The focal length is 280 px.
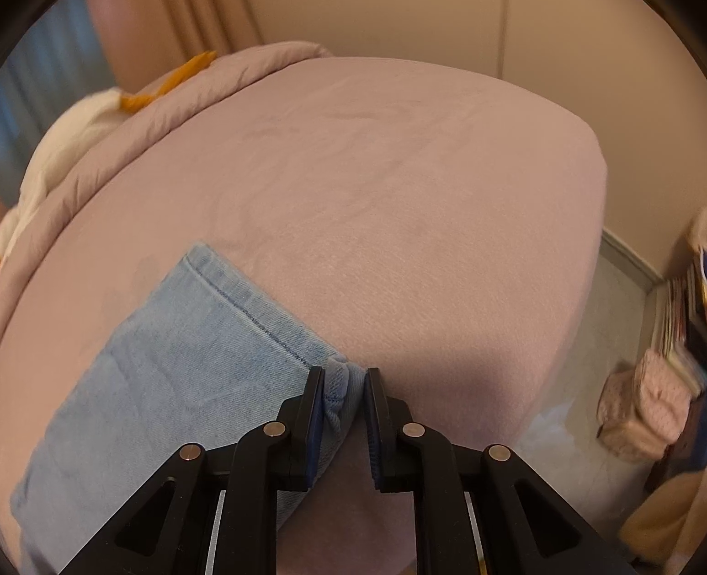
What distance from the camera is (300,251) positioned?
158mm

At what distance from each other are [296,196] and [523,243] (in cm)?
14.9

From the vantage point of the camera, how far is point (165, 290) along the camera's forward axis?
0.520 ft

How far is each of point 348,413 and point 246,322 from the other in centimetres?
6.8

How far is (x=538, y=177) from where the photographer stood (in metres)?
0.169

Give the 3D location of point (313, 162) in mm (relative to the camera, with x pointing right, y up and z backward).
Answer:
(-32, 102, -212)

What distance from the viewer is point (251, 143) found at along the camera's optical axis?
0.858 feet

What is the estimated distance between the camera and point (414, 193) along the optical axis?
17.1 centimetres

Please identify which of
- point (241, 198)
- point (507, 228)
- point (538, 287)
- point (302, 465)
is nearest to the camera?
point (302, 465)

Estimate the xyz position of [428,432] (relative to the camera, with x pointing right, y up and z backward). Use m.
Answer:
(0.022, -0.041, -0.071)

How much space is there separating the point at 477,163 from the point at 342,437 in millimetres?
198

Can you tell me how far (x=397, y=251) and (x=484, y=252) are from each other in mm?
47

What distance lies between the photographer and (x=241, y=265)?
6.32 inches

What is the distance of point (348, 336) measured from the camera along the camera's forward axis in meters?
0.124

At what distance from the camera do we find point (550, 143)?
197 millimetres

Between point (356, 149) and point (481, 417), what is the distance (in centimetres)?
20.7

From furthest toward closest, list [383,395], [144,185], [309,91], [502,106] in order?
[309,91]
[144,185]
[502,106]
[383,395]

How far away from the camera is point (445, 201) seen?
0.536ft

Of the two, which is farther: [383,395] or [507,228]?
[507,228]

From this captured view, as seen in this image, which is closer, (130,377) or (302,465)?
(302,465)

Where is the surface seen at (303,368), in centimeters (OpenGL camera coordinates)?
(-2.1, -3.4, -11.6)

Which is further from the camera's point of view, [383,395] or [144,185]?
[144,185]

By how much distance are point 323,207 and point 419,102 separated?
19.9 cm
